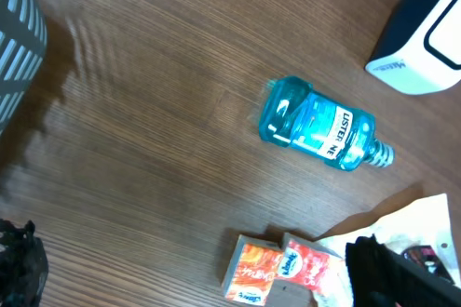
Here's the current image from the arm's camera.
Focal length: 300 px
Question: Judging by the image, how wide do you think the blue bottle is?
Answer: ~2.5 inches

